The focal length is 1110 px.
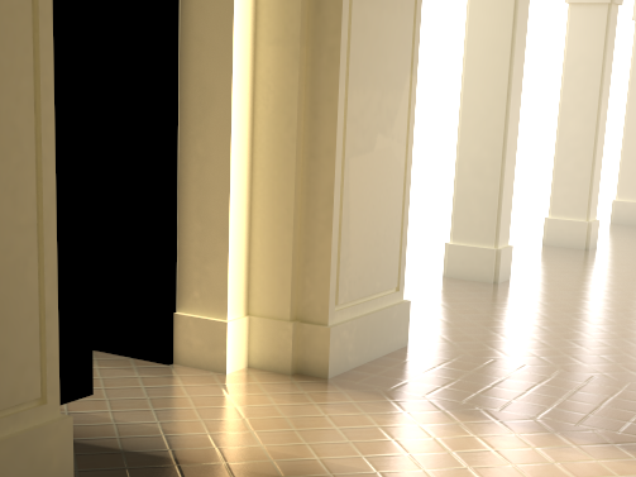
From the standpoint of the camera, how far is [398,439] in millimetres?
7373

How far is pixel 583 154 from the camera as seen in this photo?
16869 millimetres

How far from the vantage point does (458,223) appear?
13.8 m

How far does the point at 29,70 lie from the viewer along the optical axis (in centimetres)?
579

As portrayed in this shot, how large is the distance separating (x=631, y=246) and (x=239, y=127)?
10.5m

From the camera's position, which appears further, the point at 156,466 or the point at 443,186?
the point at 443,186

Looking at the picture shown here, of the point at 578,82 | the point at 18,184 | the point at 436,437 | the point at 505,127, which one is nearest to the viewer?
the point at 18,184

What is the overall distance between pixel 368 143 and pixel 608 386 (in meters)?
2.79

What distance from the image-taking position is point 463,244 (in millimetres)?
13836

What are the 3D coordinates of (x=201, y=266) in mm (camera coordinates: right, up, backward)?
(-935, -229, -8932)

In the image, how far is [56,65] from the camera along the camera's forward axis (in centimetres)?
753

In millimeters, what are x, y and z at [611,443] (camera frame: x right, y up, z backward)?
(2012, -1401, -7484)

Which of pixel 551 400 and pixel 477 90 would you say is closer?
pixel 551 400

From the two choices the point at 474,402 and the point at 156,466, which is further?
the point at 474,402

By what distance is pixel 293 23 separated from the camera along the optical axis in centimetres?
864

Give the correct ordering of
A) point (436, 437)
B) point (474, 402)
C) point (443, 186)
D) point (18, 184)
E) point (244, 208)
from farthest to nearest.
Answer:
point (443, 186), point (244, 208), point (474, 402), point (436, 437), point (18, 184)

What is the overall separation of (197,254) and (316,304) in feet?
3.39

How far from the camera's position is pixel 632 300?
12.9 meters

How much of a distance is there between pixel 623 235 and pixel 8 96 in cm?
1478

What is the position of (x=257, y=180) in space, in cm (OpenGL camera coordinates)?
(-48, 45, -894)

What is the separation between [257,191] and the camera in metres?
8.96

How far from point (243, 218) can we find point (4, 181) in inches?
133

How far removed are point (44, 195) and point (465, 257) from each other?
28.0 ft
